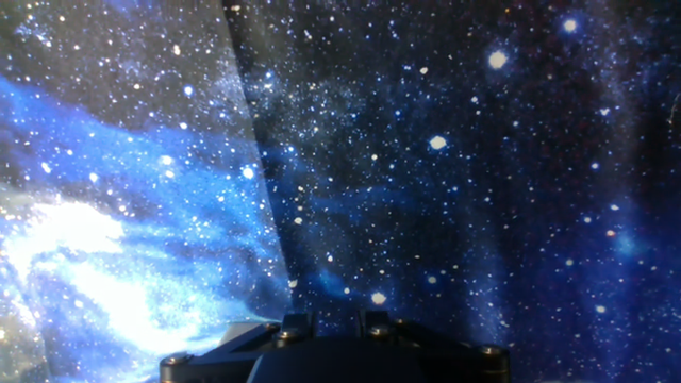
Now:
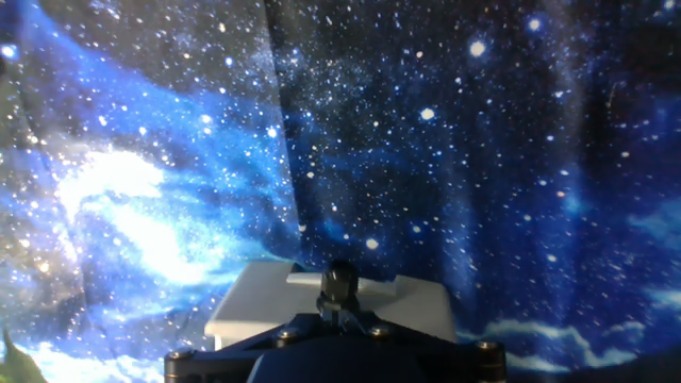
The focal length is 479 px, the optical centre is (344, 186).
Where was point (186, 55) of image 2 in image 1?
[136, 86]
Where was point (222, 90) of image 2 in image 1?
[184, 126]
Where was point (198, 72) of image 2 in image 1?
[152, 106]
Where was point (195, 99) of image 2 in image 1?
[151, 137]
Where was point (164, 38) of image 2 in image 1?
[108, 67]
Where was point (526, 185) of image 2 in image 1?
[566, 224]
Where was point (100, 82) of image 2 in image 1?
[38, 123]
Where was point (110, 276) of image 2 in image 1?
[74, 343]
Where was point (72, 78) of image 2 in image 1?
[5, 119]
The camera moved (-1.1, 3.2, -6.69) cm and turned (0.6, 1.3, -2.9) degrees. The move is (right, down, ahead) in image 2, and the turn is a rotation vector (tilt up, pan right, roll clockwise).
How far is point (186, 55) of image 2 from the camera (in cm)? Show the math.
Match in image 1: (136, 86)
Lens distortion: small
Corrected for the turn = (136, 86) rotated by (-0.6, -1.3, 2.9) degrees = (129, 80)
Shift in x = 129 − 186 = -57 px
Pixels from centre = 129 − 344 = -215 px
Depth = (focal length × move right − pixels from centre × move ahead) ÷ shift = (479 × (-1.1) − (-215) × (-6.69)) ÷ (-57) = (-526.9 − 1438.35) ÷ (-57) = -1965.25 ÷ (-57) = 34.5 cm
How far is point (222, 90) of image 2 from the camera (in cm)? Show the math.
Match in image 1: (184, 126)
Lens distortion: small
Corrected for the turn = (184, 126) rotated by (-0.6, -1.3, 2.9) degrees = (175, 122)
Shift in x = 175 − 222 = -47 px
Pixels from centre = 175 − 344 = -169 px
Depth = (focal length × move right − pixels from centre × move ahead) ÷ shift = (479 × (-1.1) − (-169) × (-6.69)) ÷ (-47) = (-526.9 − 1130.61) ÷ (-47) = -1657.51 ÷ (-47) = 35.3 cm
